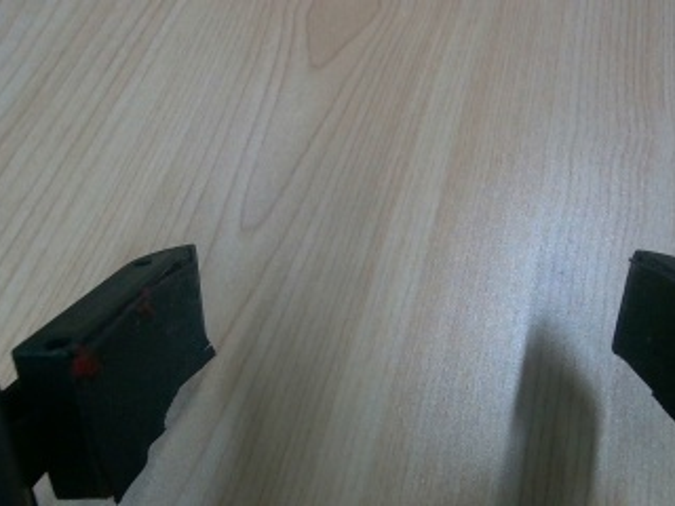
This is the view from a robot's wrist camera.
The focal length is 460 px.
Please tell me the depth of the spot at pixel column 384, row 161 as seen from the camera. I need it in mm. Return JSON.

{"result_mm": 130}

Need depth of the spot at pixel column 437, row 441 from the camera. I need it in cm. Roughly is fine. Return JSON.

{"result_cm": 10}

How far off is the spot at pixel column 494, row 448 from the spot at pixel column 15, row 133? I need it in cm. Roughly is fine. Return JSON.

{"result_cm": 16}

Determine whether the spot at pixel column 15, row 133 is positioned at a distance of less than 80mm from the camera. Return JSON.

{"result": false}

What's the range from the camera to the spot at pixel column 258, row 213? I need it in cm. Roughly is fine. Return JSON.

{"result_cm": 13}

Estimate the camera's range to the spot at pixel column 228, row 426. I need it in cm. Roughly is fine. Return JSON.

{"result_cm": 10}

